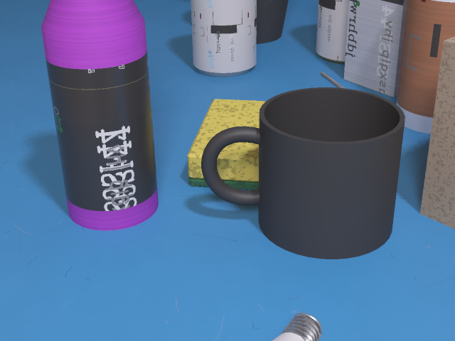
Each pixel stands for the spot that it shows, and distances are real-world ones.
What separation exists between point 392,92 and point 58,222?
13.58 inches

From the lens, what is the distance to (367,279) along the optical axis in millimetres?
392

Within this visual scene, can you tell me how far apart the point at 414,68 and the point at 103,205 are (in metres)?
0.283

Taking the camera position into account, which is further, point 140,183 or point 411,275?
point 140,183

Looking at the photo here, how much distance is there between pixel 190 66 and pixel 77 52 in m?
0.350

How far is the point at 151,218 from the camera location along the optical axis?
455 mm

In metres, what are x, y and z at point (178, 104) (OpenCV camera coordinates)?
(-0.046, -0.063, 0.635)

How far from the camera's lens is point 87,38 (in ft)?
1.255

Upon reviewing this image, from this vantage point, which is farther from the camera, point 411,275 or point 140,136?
point 140,136

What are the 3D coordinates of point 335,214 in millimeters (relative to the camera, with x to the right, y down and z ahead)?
(64, 26, 395)

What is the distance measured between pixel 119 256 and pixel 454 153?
0.217 m

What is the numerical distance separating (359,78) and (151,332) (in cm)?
39.7

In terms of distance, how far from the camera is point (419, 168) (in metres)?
0.512

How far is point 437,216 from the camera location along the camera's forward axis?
1.459 ft

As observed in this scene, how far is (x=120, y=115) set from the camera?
1.342 feet

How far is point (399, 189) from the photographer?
0.485m

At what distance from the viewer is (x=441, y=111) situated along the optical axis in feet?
1.364

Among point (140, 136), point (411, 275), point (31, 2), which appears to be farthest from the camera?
point (31, 2)

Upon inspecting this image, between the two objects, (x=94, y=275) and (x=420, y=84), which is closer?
(x=94, y=275)

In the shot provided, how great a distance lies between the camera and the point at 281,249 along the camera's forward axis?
16.57 inches

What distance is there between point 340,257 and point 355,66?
30.6 centimetres

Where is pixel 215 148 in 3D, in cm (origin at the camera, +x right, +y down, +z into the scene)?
(-0.8, -1.3, 41.8)

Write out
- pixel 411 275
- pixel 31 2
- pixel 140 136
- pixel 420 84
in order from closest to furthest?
pixel 411 275 → pixel 140 136 → pixel 420 84 → pixel 31 2
